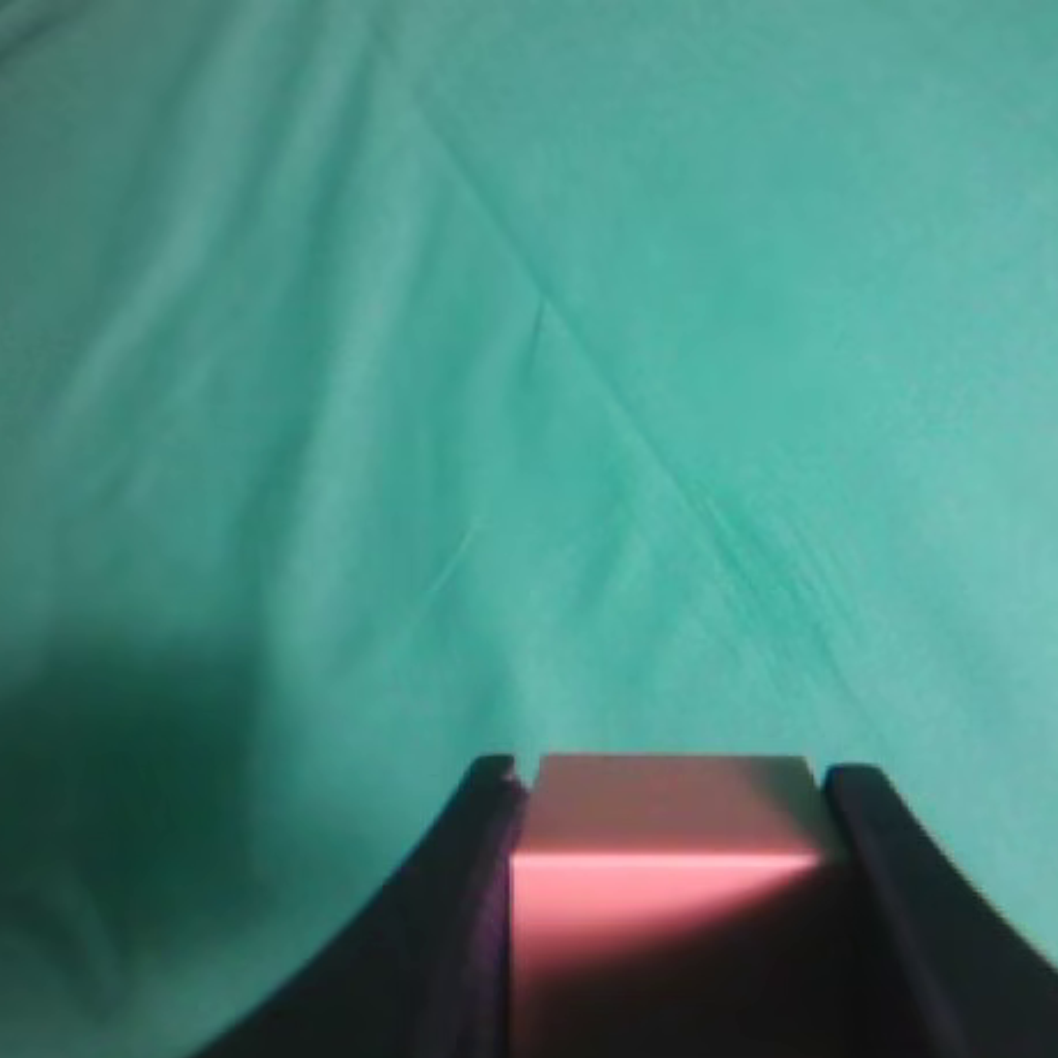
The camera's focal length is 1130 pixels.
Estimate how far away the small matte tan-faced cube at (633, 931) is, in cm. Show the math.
Physical size ≈ 3.0 cm
Edges: (512, 931), (844, 931)
Apparent size = 844 − 512 = 332 px
Distance = focal length × physical size / apparent size = 1130 × 3.0 / 332 = 10.2 cm
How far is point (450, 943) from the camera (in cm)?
8.5
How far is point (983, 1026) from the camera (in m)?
0.07
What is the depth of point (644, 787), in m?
0.12
